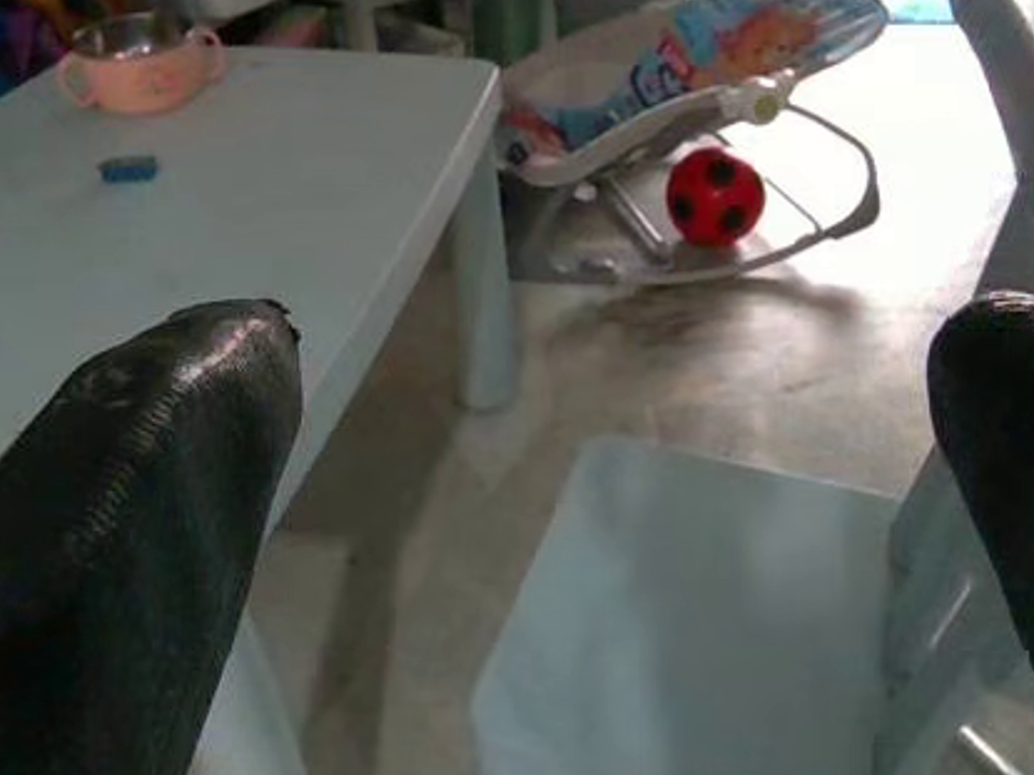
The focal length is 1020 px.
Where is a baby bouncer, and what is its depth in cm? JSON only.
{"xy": [688, 105], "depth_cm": 134.3}
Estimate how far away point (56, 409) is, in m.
0.072
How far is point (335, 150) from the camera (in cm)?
89.3
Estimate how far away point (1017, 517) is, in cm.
8.5
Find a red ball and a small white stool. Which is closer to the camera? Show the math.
Red ball: pixel (716, 200), depth ≈ 143.2 cm
Small white stool: pixel (716, 656), depth ≈ 64.2 cm
Comparison: 64.2 < 143.2
Answer: small white stool
